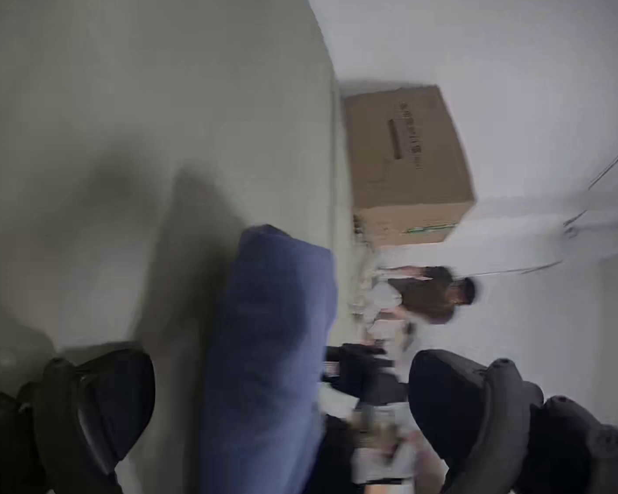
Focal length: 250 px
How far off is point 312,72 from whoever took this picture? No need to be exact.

41 centimeters.

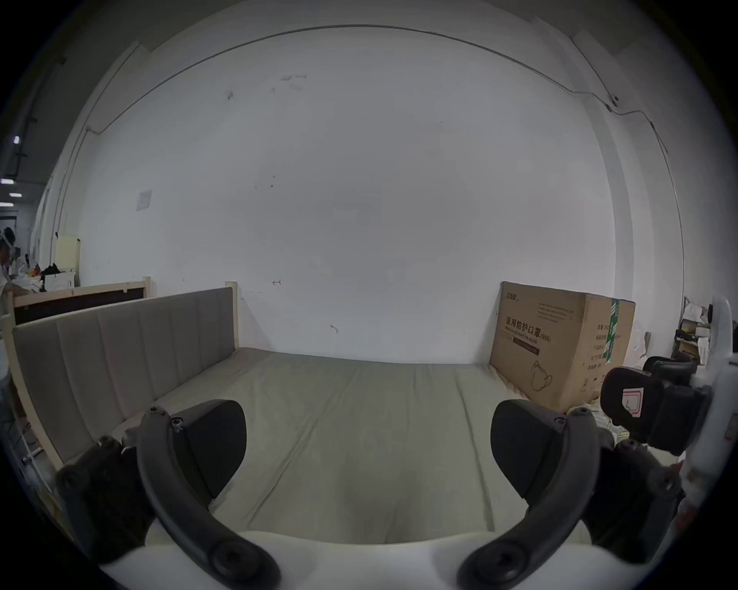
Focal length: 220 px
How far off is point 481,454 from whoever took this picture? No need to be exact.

46 centimeters.

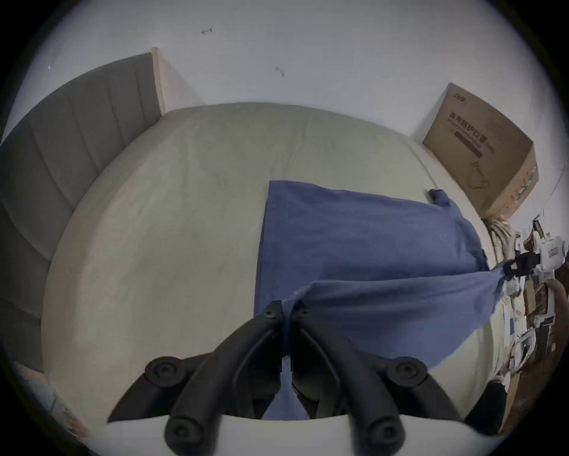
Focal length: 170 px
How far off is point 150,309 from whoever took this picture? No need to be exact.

15 centimeters.

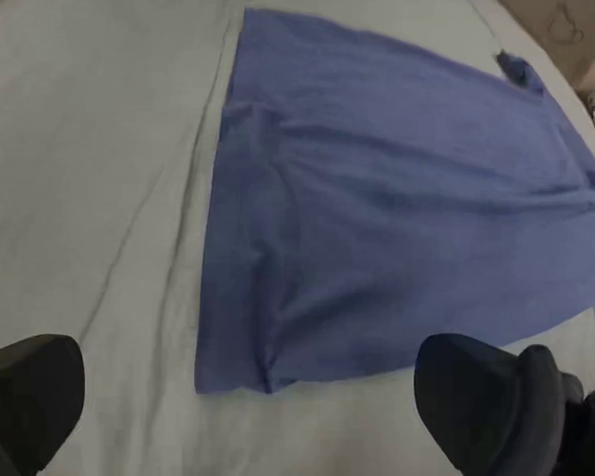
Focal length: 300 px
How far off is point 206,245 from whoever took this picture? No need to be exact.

16 centimeters.

